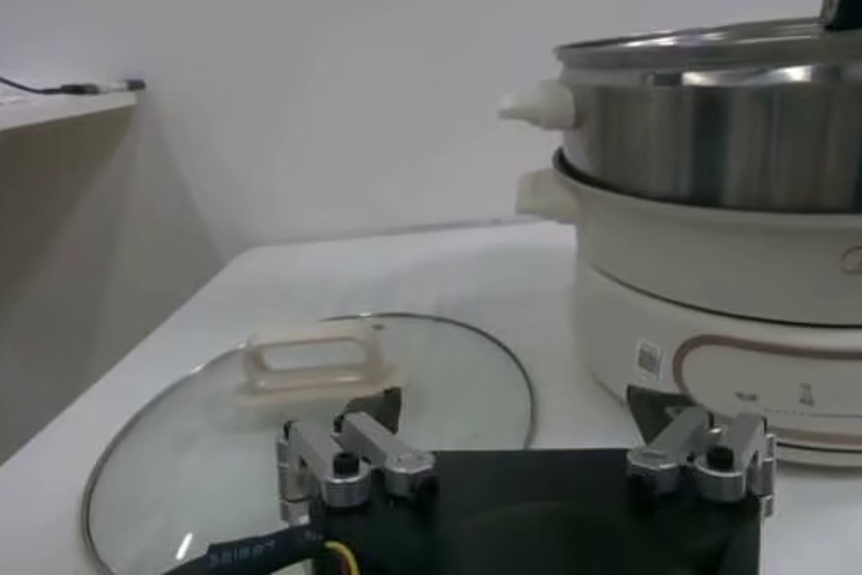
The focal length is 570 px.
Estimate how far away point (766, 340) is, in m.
0.273
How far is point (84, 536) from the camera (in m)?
0.301
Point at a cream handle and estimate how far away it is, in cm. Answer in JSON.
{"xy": [349, 332], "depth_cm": 35.5}
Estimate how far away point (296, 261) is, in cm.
68.0
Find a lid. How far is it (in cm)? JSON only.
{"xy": [181, 493], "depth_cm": 32.9}
